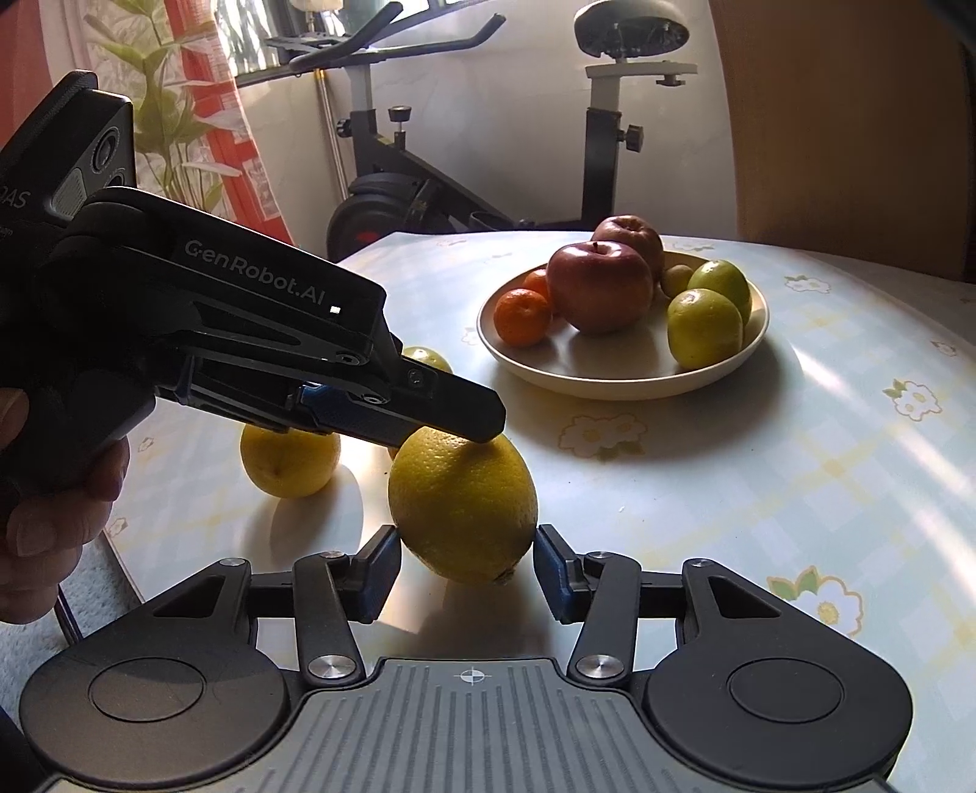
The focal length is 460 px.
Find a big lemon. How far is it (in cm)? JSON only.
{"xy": [462, 499], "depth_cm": 11.8}
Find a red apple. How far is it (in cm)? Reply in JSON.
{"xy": [601, 285], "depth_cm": 25.2}
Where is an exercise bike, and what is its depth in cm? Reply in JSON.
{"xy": [398, 191], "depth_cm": 97.9}
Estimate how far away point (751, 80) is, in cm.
28.8
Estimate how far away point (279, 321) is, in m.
0.097
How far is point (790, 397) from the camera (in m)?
0.198
